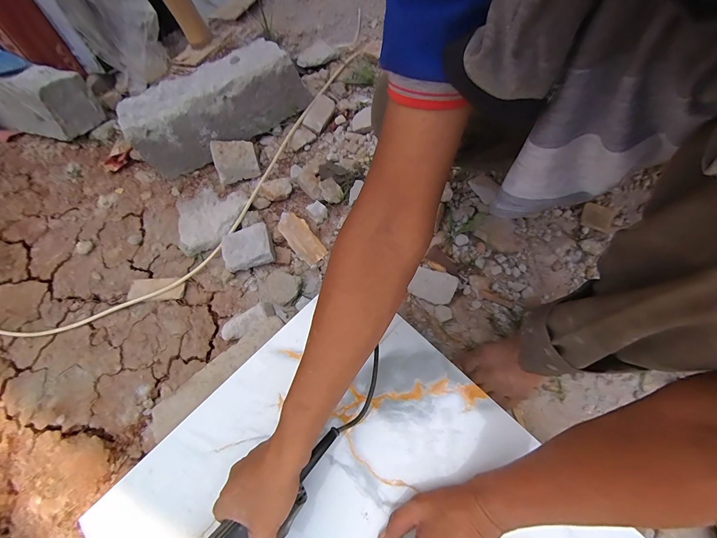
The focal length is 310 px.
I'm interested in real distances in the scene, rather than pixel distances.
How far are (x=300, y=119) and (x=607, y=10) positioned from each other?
0.751 meters

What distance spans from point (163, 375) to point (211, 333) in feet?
0.352

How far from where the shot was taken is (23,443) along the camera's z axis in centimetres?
54.7

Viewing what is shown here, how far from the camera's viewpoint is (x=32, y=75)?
0.817 meters

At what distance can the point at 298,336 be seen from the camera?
47.8 centimetres

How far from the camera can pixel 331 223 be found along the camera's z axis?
2.389 feet

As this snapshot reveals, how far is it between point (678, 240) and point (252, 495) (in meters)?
0.396

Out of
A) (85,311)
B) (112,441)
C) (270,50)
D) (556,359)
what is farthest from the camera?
(270,50)

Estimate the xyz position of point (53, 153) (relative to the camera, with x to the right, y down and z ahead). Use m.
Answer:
(-0.839, -0.317, 0.863)

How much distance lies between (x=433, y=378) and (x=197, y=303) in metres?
0.498

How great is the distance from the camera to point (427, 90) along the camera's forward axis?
0.223 m

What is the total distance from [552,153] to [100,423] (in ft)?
2.546

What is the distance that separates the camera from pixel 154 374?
0.588 m

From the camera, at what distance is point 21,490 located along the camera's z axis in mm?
517

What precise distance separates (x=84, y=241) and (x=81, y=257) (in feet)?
0.138

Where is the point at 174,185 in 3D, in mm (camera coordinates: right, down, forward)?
(-478, -217, 812)

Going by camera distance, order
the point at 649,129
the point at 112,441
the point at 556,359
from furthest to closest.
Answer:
the point at 112,441 > the point at 556,359 > the point at 649,129

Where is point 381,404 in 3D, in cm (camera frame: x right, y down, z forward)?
(3.2, 18.7, 43.3)

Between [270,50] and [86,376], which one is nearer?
[86,376]

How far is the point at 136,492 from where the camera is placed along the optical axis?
1.378ft

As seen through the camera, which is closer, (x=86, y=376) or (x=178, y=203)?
(x=86, y=376)

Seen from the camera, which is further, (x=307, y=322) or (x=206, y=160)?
(x=206, y=160)

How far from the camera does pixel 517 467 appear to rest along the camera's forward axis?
1.063 ft
